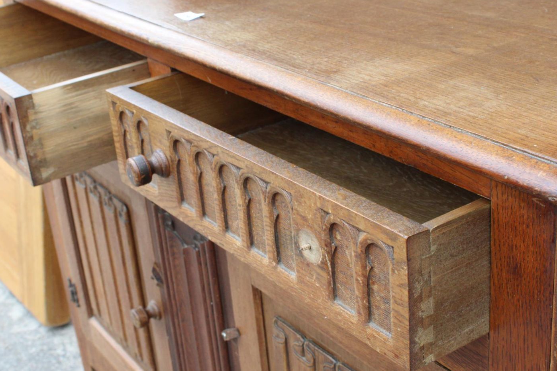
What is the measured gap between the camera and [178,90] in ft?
3.13

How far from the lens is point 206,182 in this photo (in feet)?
2.64

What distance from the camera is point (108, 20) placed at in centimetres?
101

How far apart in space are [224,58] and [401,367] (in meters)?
0.37

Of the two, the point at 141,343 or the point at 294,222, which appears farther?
the point at 141,343

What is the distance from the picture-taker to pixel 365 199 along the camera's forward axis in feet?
2.02

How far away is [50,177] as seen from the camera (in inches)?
40.7

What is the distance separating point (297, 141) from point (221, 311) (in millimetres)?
310

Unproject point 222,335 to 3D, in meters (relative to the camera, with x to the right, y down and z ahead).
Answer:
(-0.08, 0.22, 1.12)

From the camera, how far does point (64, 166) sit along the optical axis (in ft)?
3.40

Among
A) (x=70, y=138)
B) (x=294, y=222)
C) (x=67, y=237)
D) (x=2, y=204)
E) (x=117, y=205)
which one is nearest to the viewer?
(x=294, y=222)

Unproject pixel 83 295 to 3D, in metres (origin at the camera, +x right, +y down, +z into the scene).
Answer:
(-0.42, 0.24, 1.63)

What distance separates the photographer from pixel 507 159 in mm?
554

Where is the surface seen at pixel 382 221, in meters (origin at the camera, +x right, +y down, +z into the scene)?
(0.08, 0.03, 0.58)

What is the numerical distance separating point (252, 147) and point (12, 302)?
1.76 meters

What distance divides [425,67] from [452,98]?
0.28 ft

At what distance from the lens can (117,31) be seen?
3.25 feet

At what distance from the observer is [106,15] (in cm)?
103

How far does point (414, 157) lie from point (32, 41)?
972mm

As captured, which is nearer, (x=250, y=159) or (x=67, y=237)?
(x=250, y=159)

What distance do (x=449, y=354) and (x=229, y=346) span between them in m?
0.49

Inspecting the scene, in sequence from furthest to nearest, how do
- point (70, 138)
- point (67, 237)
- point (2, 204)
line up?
point (2, 204)
point (67, 237)
point (70, 138)

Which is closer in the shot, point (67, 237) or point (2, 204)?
point (67, 237)
